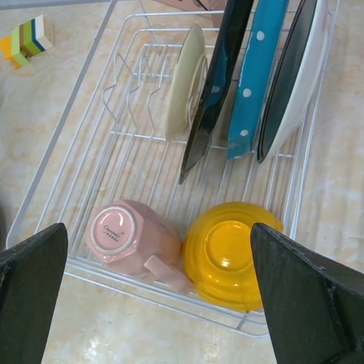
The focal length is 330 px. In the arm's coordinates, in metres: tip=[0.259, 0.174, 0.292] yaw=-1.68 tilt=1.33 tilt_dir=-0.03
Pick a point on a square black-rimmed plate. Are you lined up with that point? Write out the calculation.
Square black-rimmed plate: pixel (217, 84)
Going straight down, the gripper lands at: (226, 292)
Offset right in the picture ≈ 0.026 m (measured parallel to the ground, though from here the point appears left of the landing spot)
Offset up in the picture ≈ 0.129 m
Picture right, in the arm's axes = (cos(yaw), sin(yaw)) = (cos(-1.68), sin(-1.68)) = (-0.109, -0.994)
Picture up, in the arm's axes = (-sin(yaw), cos(yaw)) = (0.994, -0.109)
Move = offset right × picture right + offset up × picture up = 0.026 × (-0.109, -0.994) + 0.129 × (0.994, -0.109) = (0.125, -0.040) m
Goal = tip + move = (0.259, 0.174) + (0.125, -0.040) = (0.384, 0.134) m
Distance to move = √(0.125² + (-0.040)²) = 0.131 m
Lined up (within 0.02 m)? 0.131 ≥ 0.02, so no
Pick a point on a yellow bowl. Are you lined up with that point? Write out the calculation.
Yellow bowl: pixel (229, 251)
Going straight down, the gripper lands at: (226, 292)
Offset right in the picture ≈ 0.008 m
Offset up in the picture ≈ 0.040 m
Picture right, in the arm's axes = (cos(yaw), sin(yaw)) = (cos(-1.68), sin(-1.68)) = (-0.109, -0.994)
Picture up, in the arm's axes = (-sin(yaw), cos(yaw)) = (0.994, -0.109)
Move = offset right × picture right + offset up × picture up = 0.008 × (-0.109, -0.994) + 0.040 × (0.994, -0.109) = (0.039, -0.012) m
Goal = tip + move = (0.259, 0.174) + (0.039, -0.012) = (0.298, 0.162) m
Distance to move = √(0.039² + (-0.012)²) = 0.041 m
Lined up (within 0.02 m)? 0.041 ≥ 0.02, so no
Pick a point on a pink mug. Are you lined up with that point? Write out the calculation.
Pink mug: pixel (130, 236)
Going straight down, the gripper lands at: (226, 292)
Offset right in the picture ≈ -0.075 m
Offset up in the picture ≈ 0.045 m
Picture right, in the arm's axes = (cos(yaw), sin(yaw)) = (cos(-1.68), sin(-1.68)) = (-0.109, -0.994)
Picture up, in the arm's axes = (-sin(yaw), cos(yaw)) = (0.994, -0.109)
Move = offset right × picture right + offset up × picture up = -0.075 × (-0.109, -0.994) + 0.045 × (0.994, -0.109) = (0.053, 0.070) m
Goal = tip + move = (0.259, 0.174) + (0.053, 0.070) = (0.312, 0.244) m
Distance to move = √(0.053² + 0.070²) = 0.088 m
Lined up (within 0.02 m)? 0.088 ≥ 0.02, so no
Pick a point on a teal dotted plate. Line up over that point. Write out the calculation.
Teal dotted plate: pixel (256, 76)
Going straight down, the gripper lands at: (226, 292)
Offset right in the picture ≈ 0.057 m
Offset up in the picture ≈ 0.163 m
Picture right, in the arm's axes = (cos(yaw), sin(yaw)) = (cos(-1.68), sin(-1.68)) = (-0.109, -0.994)
Picture up, in the arm's axes = (-sin(yaw), cos(yaw)) = (0.994, -0.109)
Move = offset right × picture right + offset up × picture up = 0.057 × (-0.109, -0.994) + 0.163 × (0.994, -0.109) = (0.156, -0.074) m
Goal = tip + move = (0.259, 0.174) + (0.156, -0.074) = (0.415, 0.100) m
Distance to move = √(0.156² + (-0.074)²) = 0.173 m
Lined up to begin with (within 0.02 m)? 0.173 ≥ 0.02, so no
